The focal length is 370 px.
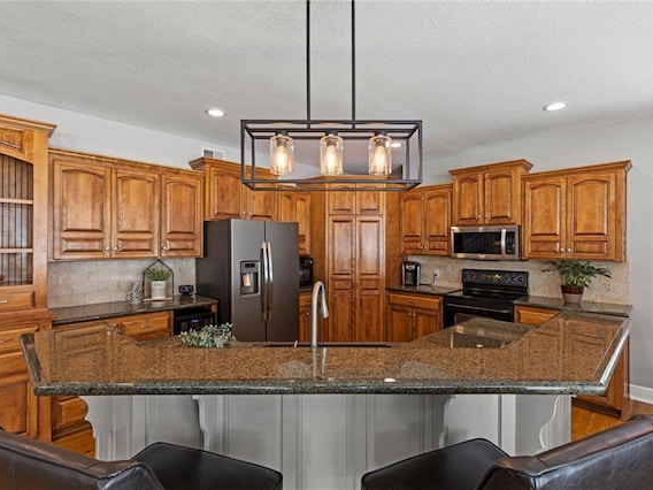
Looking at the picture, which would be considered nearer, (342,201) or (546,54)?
(546,54)

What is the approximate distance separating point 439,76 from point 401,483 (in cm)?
244

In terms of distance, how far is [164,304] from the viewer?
3396 mm

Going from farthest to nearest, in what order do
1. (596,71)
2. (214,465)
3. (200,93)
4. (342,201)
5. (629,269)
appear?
1. (342,201)
2. (629,269)
3. (200,93)
4. (596,71)
5. (214,465)

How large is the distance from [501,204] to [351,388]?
11.3 feet

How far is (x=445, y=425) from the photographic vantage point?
4.86 ft

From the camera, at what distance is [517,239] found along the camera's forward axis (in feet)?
12.5

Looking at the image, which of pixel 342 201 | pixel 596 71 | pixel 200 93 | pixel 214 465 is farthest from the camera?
pixel 342 201

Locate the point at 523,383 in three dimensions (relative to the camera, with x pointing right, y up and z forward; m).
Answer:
(0.61, -0.43, 1.15)

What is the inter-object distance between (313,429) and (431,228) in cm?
355

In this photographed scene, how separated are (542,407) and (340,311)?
131 inches

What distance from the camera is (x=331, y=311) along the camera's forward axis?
468cm

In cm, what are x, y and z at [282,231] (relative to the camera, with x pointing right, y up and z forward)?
(-48, 14, 405)

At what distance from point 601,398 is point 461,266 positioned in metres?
1.95

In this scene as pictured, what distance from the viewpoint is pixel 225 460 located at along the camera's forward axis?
4.06ft

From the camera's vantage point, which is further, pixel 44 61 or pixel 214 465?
pixel 44 61

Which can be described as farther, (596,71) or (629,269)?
(629,269)

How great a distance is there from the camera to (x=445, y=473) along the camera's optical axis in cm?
117

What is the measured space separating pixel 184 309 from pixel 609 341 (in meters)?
3.11

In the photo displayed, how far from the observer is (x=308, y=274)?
4.70 meters

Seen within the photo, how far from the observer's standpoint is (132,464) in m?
0.71

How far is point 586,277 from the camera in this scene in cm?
353

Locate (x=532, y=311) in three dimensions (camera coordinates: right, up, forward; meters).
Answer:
(1.96, -0.63, 3.51)
